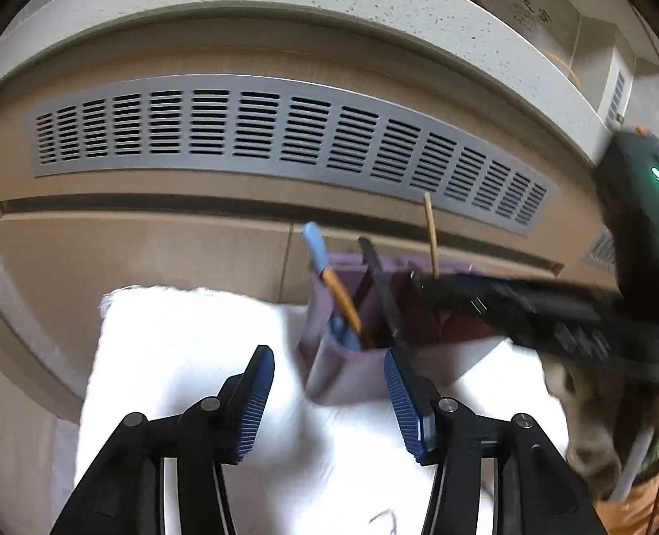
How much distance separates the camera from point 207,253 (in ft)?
0.83

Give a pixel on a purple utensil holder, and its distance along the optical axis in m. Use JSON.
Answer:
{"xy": [348, 374], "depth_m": 0.176}

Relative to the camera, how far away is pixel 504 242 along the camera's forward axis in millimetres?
283

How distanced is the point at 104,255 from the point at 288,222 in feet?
0.72

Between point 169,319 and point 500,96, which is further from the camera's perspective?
point 169,319

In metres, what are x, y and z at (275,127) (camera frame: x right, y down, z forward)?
(-0.040, -0.105, 0.182)

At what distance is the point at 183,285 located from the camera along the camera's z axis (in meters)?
0.28

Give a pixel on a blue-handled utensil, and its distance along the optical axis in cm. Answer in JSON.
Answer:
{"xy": [315, 246], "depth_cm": 18.2}

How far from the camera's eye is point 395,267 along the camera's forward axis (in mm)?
227

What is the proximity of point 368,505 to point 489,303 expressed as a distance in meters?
0.18

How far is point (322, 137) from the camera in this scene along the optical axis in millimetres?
192

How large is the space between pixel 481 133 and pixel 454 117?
0.03m

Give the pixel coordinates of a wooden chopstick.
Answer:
[430,236]

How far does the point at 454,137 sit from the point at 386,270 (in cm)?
13.2

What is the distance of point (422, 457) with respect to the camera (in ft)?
0.21

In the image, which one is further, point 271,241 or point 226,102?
point 271,241

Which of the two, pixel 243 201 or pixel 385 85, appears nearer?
pixel 385 85

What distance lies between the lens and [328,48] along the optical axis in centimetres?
14.6

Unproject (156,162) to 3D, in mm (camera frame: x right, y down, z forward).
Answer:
(-144, -90, 181)

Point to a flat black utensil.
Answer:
(380, 285)

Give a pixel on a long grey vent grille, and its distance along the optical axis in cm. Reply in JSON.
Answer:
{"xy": [282, 130], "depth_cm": 18.4}

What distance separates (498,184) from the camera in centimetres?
22.9

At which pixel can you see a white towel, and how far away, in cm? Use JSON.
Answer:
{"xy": [184, 343], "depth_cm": 22.8}
